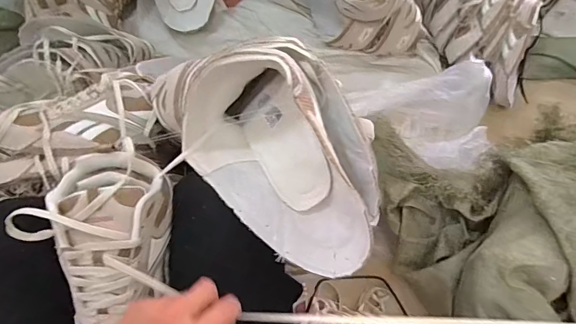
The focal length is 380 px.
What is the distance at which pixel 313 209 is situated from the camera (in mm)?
393

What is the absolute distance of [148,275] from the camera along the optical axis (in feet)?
1.236

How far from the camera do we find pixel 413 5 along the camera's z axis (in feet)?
2.796

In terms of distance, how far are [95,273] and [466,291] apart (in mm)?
528

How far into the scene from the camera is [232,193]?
39.5 cm

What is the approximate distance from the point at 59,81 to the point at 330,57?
1.965 feet

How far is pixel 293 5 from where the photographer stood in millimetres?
1038

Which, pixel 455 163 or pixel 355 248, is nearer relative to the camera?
pixel 355 248

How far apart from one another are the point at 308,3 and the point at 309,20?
6.7cm

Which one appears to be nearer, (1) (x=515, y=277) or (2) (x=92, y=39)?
(1) (x=515, y=277)

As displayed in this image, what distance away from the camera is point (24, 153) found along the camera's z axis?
48.0 centimetres

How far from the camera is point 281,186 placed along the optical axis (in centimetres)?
40.6

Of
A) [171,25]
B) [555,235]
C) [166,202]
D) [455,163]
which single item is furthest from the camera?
[171,25]

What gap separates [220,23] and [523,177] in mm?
775

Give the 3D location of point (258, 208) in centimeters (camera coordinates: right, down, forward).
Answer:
(-3.1, 4.8, 39.7)

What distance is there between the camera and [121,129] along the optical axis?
49.8 cm

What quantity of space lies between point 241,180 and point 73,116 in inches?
10.76

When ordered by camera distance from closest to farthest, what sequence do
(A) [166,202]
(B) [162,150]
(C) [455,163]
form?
(A) [166,202], (B) [162,150], (C) [455,163]

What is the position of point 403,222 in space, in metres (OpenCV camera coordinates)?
(0.230, 0.121, 0.772)

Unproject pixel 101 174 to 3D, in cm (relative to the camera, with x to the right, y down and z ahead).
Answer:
(-20.5, 1.4, 41.2)

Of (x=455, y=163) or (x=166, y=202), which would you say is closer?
(x=166, y=202)

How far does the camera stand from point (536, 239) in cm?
61.4

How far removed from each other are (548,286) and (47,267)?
66.5 cm
